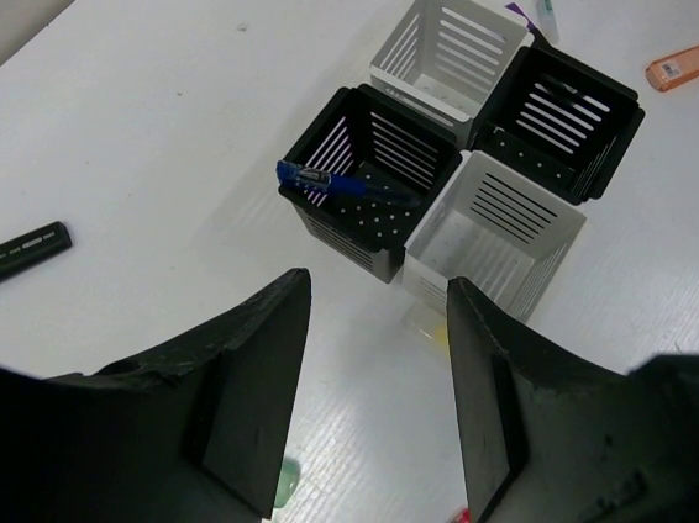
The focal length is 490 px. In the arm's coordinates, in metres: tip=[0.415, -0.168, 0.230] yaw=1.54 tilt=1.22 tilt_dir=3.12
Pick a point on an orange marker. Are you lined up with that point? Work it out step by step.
Orange marker: pixel (676, 69)
Where the gripper would land, going straight down: (391, 351)
Offset right in the picture ≈ 0.238 m
Offset up in the picture ≈ 0.230 m
Picture right, in the arm's axes = (cos(yaw), sin(yaw)) = (cos(1.54), sin(1.54)) = (0.031, 1.000)
Picture up, in the arm's axes = (-sin(yaw), cos(yaw)) = (-1.000, 0.031)
Move = offset right × picture right + offset up × picture up = 0.238 × (0.031, 1.000) + 0.230 × (-1.000, 0.031) = (-0.223, 0.245) m
Target = tip + move = (0.415, -0.168) + (-0.223, 0.245) = (0.192, 0.077) m
Length of the move = √((-0.223)² + 0.245²) = 0.331 m
Lined up (within 0.02 m)? 0.331 ≥ 0.02, so no
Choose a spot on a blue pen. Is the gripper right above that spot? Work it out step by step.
Blue pen: pixel (294, 177)
Where the gripper would land, going straight down: (391, 351)
Offset right in the picture ≈ -0.053 m
Offset up in the picture ≈ 0.083 m
Picture right, in the arm's axes = (cos(yaw), sin(yaw)) = (cos(1.54), sin(1.54)) = (0.031, 1.000)
Picture up, in the arm's axes = (-sin(yaw), cos(yaw)) = (-1.000, 0.031)
Move = offset right × picture right + offset up × picture up = -0.053 × (0.031, 1.000) + 0.083 × (-1.000, 0.031) = (-0.085, -0.050) m
Target = tip + move = (0.415, -0.168) + (-0.085, -0.050) = (0.330, -0.218) m
Length of the move = √((-0.085)² + (-0.050)²) = 0.099 m
Lined up (within 0.02 m)? 0.099 ≥ 0.02, so no
